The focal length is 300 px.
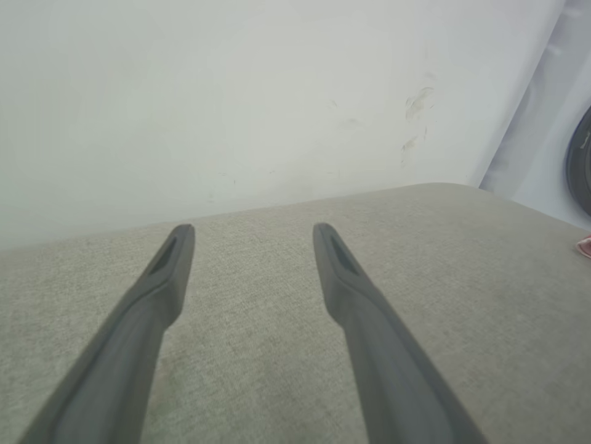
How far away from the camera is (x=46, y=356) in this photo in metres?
0.136

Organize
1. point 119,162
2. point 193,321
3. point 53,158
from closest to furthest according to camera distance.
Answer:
point 193,321 < point 53,158 < point 119,162

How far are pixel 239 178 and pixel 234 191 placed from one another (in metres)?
0.022

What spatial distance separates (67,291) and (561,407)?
0.960 ft

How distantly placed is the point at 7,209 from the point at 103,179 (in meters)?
0.103

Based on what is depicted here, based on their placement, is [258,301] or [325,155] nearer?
[258,301]

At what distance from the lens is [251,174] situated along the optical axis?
0.467m

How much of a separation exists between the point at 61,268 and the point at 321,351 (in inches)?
7.30

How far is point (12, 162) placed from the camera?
27.8cm

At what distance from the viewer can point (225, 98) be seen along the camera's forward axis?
1.274 feet

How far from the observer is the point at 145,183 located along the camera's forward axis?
0.375 metres

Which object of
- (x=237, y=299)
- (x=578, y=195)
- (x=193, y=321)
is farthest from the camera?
(x=578, y=195)

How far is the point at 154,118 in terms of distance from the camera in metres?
0.347

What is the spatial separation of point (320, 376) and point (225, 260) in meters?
0.110

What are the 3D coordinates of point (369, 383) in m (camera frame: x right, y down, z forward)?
(0.015, 0.034, 0.066)

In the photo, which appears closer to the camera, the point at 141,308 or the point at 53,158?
the point at 141,308

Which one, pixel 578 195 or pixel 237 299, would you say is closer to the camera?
pixel 237 299

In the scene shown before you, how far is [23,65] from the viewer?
25.1 cm

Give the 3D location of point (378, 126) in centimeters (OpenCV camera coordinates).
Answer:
(15.0, -17.5, 56.1)

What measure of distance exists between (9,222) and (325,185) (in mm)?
465

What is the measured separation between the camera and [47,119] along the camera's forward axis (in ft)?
0.923

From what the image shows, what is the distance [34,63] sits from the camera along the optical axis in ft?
0.840

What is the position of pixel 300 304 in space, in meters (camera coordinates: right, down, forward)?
(0.003, 0.053, 0.200)
